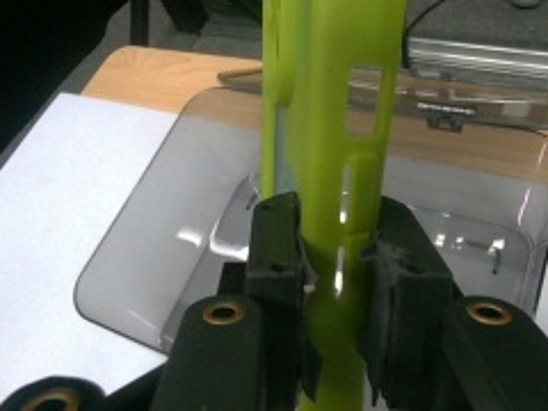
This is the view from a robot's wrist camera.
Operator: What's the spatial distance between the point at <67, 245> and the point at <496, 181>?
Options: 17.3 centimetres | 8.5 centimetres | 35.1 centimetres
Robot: 35.1 centimetres
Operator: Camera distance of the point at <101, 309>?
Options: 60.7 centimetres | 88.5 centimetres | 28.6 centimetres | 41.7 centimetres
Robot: 28.6 centimetres
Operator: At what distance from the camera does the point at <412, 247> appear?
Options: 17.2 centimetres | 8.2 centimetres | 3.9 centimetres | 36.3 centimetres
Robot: 8.2 centimetres
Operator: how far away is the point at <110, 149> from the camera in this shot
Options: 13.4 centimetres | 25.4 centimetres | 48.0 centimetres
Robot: 48.0 centimetres
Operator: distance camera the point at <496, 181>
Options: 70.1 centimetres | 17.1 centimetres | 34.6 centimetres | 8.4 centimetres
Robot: 34.6 centimetres
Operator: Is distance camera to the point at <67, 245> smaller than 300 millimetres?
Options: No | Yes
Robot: No
